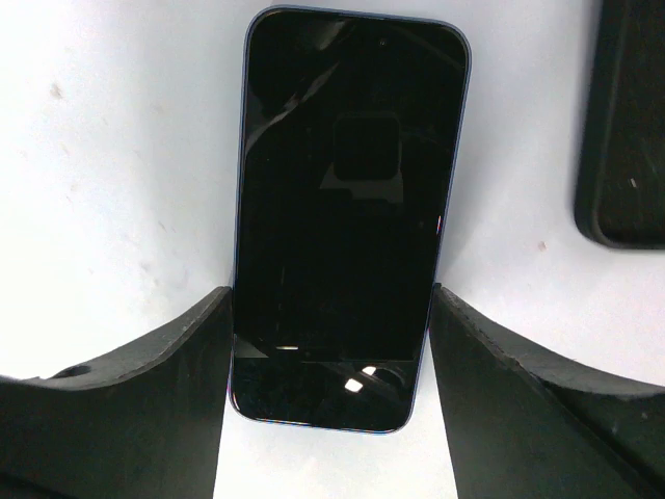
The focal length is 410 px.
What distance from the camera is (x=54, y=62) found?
14.2 centimetres

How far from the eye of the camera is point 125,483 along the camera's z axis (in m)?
0.07

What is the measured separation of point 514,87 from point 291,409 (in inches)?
5.52

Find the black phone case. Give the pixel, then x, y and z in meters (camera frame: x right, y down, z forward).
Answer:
(623, 125), at (0.097, -0.041, 0.136)

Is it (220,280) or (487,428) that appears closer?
(487,428)

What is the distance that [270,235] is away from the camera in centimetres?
13.9

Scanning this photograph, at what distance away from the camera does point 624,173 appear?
0.456 feet

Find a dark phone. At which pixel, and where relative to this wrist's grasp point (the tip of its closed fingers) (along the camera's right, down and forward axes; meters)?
[348,187], offset (0.006, -0.037, -0.015)

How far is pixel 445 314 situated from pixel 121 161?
0.12 m

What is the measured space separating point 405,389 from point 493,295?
4.8cm

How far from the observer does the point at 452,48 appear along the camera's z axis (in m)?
0.12

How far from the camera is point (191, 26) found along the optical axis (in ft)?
0.45

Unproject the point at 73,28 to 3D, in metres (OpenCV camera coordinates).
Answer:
(-0.089, -0.075, 0.140)

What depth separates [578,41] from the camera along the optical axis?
13.6 cm

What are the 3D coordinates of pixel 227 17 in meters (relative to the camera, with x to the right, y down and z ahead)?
(-0.036, -0.078, 0.138)

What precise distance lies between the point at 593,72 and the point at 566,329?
0.301 feet

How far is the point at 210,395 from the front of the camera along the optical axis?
0.376 feet

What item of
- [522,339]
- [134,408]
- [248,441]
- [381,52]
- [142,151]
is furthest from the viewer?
[248,441]

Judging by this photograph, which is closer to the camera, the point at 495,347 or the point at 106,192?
the point at 495,347
